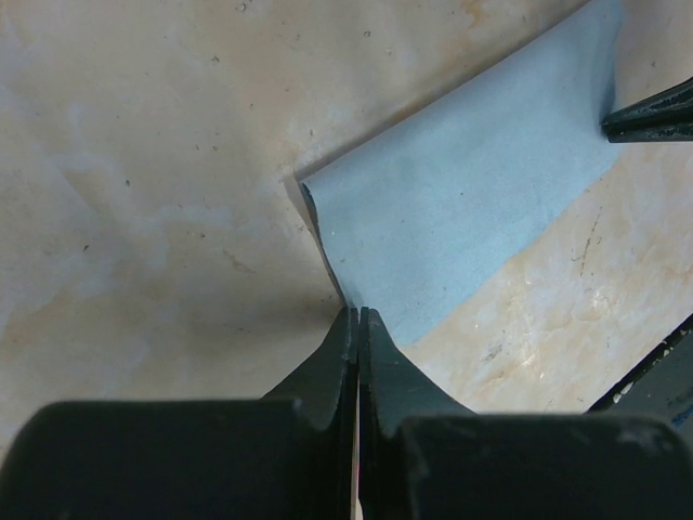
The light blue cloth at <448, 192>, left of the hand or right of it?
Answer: right
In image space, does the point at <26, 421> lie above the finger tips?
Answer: no
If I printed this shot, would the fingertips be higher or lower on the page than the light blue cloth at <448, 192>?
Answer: lower
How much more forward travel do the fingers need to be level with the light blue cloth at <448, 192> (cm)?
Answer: 4.0
